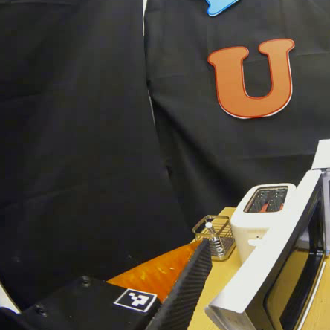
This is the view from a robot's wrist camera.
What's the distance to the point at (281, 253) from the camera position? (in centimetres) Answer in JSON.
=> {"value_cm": 17.8}
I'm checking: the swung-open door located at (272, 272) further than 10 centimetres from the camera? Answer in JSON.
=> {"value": true}
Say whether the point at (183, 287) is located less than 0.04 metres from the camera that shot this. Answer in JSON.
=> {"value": false}
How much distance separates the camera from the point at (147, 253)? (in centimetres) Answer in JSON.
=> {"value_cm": 86.8}
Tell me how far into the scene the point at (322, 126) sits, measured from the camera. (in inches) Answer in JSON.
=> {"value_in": 23.6}
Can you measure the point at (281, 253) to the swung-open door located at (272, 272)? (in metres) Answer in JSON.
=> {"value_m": 0.025}
